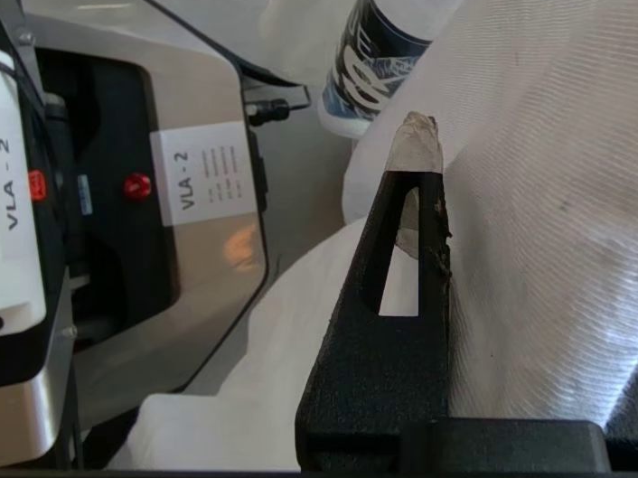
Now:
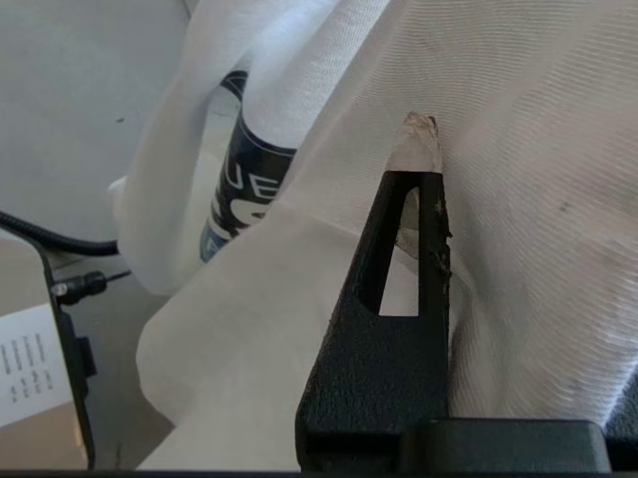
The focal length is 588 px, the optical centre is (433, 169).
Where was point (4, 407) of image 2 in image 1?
[203, 204]
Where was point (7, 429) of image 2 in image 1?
[204, 224]
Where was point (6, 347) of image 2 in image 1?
[207, 153]
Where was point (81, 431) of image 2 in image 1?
[261, 239]
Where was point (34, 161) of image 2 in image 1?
out of view
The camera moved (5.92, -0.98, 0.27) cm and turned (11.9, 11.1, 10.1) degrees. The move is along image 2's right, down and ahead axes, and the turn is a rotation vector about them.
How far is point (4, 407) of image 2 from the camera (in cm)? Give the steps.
In image 1: (203, 204)
Lens distortion: too large to triangulate
Depth by eye ≈ 52.8 cm
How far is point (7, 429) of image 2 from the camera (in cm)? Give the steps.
In image 1: (204, 224)
Lens distortion: too large to triangulate
Depth by eye ≈ 52.4 cm
